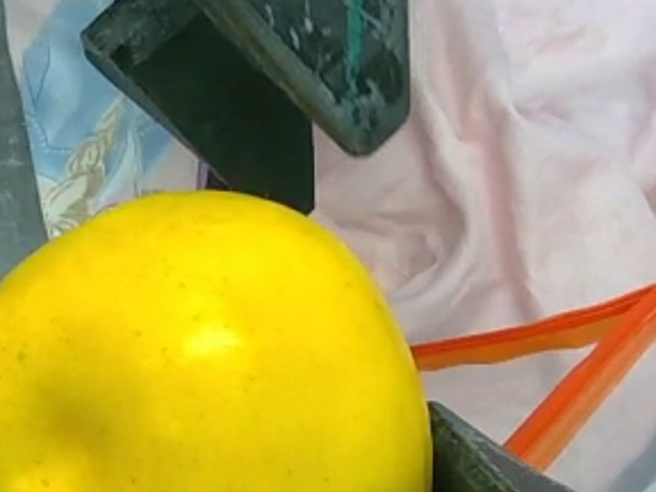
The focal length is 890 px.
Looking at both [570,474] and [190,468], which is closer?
[190,468]

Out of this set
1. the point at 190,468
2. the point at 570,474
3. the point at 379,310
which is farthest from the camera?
the point at 570,474

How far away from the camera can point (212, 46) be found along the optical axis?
0.791ft

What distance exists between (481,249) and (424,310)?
0.117 ft

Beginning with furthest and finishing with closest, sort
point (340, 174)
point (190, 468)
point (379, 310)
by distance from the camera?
point (340, 174)
point (379, 310)
point (190, 468)

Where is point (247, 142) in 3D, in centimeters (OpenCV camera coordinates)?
(-2.2, -2.8, 24.0)

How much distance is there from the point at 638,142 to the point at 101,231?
31.5 centimetres

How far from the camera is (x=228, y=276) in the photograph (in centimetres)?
11.4

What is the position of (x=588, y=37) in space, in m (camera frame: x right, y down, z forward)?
(0.124, -0.100, 0.459)

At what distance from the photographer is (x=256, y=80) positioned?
24.2 cm

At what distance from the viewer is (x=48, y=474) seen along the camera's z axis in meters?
0.107

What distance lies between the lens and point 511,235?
336 mm

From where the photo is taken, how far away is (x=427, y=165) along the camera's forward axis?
342 mm

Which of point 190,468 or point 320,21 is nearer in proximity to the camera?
point 190,468

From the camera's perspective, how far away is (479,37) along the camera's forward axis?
0.347 metres

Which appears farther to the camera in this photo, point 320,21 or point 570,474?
point 570,474

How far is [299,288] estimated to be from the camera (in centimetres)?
11.7

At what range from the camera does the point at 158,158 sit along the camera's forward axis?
33.5 cm

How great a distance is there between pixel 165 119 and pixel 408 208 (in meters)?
0.132

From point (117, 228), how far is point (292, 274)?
25 mm

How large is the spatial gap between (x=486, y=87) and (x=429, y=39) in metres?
0.030

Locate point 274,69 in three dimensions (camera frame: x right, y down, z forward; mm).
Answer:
(-9, -28, 144)

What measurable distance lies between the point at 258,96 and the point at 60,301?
0.453ft
